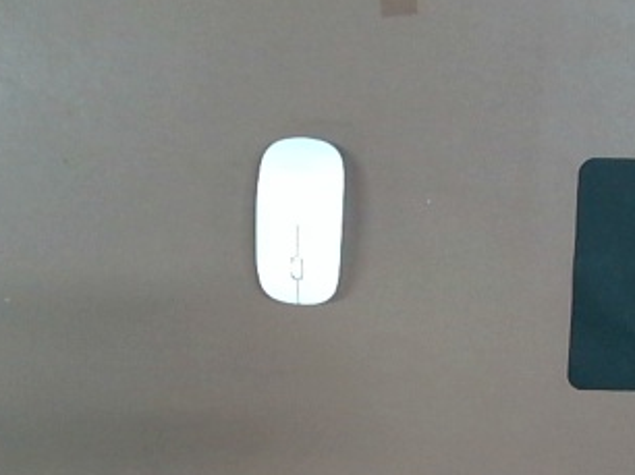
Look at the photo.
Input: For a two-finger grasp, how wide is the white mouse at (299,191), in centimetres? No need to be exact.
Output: Just about 6 centimetres.
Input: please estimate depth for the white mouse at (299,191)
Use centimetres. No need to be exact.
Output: The white mouse at (299,191) sits about 54 centimetres away.
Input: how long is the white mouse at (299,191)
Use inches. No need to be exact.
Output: Best guess, 4 inches.
